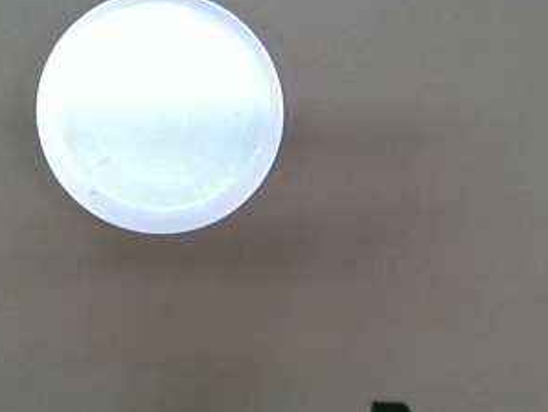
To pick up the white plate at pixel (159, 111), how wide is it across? Approx. 187 mm.
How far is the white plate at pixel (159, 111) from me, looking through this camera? Approx. 546 mm.
